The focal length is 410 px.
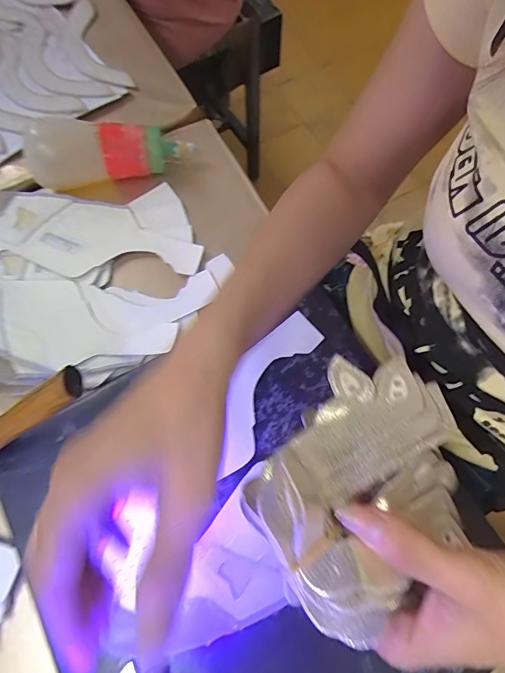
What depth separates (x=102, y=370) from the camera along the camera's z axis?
34.5 centimetres

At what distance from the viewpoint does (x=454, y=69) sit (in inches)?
9.21

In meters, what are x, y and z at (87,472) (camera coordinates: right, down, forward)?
(-0.070, 0.058, 0.175)

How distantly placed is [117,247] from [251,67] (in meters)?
0.756

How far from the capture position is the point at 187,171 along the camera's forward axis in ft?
1.408

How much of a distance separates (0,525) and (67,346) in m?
0.149

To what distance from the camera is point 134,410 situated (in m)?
0.185

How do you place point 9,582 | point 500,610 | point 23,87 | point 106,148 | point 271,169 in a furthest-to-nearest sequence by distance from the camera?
point 271,169 > point 23,87 > point 106,148 > point 9,582 > point 500,610

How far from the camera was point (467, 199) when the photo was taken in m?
0.199

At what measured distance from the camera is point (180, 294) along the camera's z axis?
38.4 cm

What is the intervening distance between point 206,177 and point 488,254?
0.329m

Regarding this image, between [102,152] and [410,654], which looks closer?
[410,654]

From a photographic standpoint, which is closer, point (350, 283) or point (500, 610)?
point (500, 610)

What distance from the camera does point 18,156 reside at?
0.428m

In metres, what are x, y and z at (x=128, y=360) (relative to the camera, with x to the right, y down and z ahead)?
(-0.107, 0.020, 0.351)

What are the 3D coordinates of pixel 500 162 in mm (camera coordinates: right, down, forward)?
(113, -79, 186)

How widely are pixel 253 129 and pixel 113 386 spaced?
0.965 metres

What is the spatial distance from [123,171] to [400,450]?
1.196 ft

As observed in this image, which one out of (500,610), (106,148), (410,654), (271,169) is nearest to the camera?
(500,610)

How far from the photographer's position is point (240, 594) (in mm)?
283

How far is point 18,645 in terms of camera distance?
30.3 centimetres

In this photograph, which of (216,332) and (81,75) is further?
(81,75)

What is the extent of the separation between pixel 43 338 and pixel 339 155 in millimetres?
285
